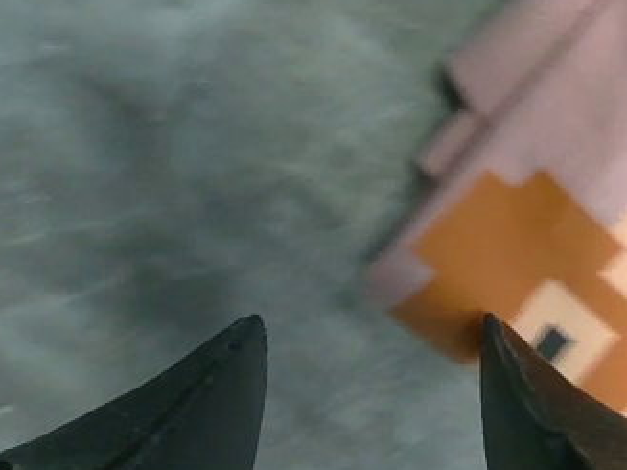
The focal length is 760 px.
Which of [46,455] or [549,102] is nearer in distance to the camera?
[46,455]

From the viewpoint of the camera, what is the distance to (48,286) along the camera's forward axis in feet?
0.480

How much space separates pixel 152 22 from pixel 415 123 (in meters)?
0.053

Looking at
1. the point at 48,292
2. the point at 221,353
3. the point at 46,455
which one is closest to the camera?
the point at 46,455

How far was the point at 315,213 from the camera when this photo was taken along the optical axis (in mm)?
153

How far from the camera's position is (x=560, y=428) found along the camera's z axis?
0.087 m

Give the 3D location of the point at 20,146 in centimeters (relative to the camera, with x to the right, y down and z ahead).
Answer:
(-5.1, -1.5, 13.7)

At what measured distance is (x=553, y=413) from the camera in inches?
3.65

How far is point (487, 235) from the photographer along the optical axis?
0.452 ft

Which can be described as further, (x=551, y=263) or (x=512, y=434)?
(x=551, y=263)

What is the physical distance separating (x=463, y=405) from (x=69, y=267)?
0.305ft

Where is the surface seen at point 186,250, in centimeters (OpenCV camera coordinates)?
(-2.4, 0.3, 15.0)

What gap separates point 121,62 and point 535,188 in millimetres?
77

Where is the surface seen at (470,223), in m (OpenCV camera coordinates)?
(0.029, -0.002, 0.137)

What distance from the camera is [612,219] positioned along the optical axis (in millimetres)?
139

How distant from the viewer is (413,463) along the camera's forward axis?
0.179m

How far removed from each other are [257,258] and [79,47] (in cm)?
5.1

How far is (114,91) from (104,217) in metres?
0.023

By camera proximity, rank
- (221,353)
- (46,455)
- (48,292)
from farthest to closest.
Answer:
(48,292)
(221,353)
(46,455)

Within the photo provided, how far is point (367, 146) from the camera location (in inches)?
5.93

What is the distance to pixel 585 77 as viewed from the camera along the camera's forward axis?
0.134 m

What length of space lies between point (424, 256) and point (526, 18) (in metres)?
0.048

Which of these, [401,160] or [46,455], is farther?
[401,160]
